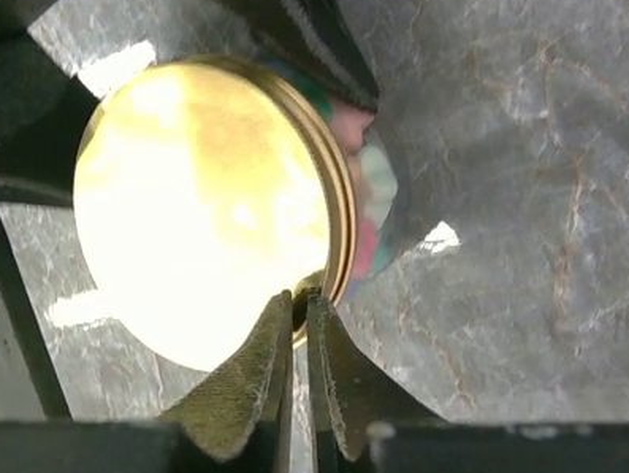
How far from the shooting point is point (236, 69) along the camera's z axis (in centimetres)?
15.1

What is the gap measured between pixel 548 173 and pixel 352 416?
0.408ft

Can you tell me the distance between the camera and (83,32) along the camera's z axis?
0.805ft

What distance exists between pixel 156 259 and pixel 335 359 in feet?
0.256

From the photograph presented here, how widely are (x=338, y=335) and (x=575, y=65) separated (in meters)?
0.108

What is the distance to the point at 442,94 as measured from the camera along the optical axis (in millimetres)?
188

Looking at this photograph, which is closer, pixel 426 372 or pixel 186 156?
pixel 186 156

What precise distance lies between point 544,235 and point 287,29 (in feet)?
0.323

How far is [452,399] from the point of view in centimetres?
21.3

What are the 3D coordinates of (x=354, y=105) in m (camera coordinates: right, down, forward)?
(0.011, -0.038, 0.180)

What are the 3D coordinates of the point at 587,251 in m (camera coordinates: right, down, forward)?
(0.080, 0.004, 0.181)

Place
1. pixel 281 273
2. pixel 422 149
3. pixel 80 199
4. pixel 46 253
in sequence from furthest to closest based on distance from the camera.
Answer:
pixel 46 253
pixel 422 149
pixel 80 199
pixel 281 273

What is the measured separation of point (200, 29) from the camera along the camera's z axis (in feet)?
0.725

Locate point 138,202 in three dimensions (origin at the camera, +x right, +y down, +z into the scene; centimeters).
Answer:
(-4.6, -0.9, 16.3)

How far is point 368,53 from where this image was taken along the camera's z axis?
0.196 meters

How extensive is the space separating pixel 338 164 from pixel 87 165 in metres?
0.070

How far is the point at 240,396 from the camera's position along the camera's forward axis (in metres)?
0.090

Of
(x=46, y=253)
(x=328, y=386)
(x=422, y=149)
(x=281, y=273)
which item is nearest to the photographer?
(x=328, y=386)

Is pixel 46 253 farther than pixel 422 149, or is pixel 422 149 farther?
pixel 46 253

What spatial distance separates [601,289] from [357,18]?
11.1 cm

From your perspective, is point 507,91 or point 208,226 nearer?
point 208,226

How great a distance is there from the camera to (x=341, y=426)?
77mm

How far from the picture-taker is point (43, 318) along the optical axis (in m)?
0.301
